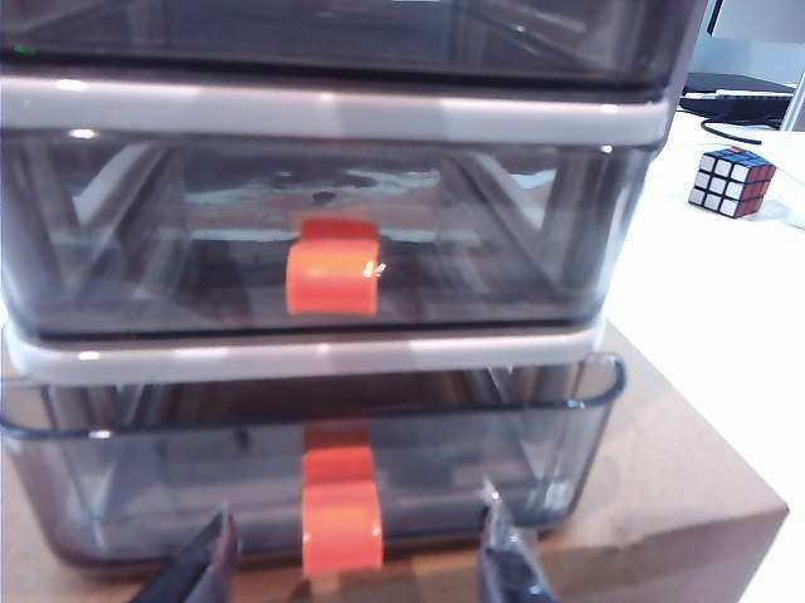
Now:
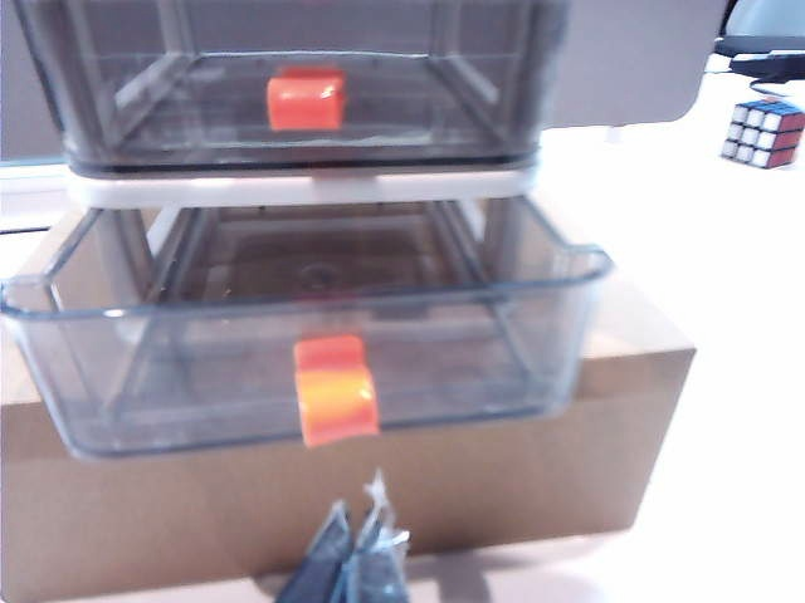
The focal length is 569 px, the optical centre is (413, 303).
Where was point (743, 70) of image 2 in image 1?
[695, 110]
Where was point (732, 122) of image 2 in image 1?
[700, 170]
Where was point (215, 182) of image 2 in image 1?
[204, 355]
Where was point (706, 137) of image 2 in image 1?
[670, 180]
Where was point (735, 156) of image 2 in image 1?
[702, 204]
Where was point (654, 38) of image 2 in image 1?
hidden
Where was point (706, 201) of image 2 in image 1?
[679, 255]
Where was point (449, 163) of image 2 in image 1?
[497, 323]
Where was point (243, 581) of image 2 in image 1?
out of view
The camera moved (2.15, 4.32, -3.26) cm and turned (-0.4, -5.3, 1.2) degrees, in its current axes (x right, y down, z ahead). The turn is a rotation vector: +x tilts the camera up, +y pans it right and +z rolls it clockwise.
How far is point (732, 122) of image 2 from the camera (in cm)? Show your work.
In image 1: (700, 170)
Lens distortion: small
With the camera's turn undone = (700, 170) rotated by (0.4, 5.3, -1.2) degrees = (767, 152)
Parallax in x = 767 - 732 = 35 px
Pixels from centre = 767 - 413 = 354 px
Depth = (focal length * move right - pixels from centre * move ahead) / parallax = (569 * 2.15 - 354 * (-3.26)) / 35 = (1223.35 - (-1154.04)) / 35 = 2377.39 / 35 = 67.9 cm
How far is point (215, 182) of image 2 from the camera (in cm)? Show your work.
In image 1: (204, 355)
Lens distortion: small
With the camera's turn undone = (204, 355) rotated by (0.4, 5.3, -1.2) degrees = (263, 353)
Parallax in y = 353 - 182 = 171 px
Pixels from centre = 353 - 303 = 50 px
Depth = (focal length * move down - pixels from centre * move ahead) / parallax = (569 * 4.32 - 50 * (-3.26)) / 171 = (2458.08 - (-163)) / 171 = 2621.08 / 171 = 15.3 cm
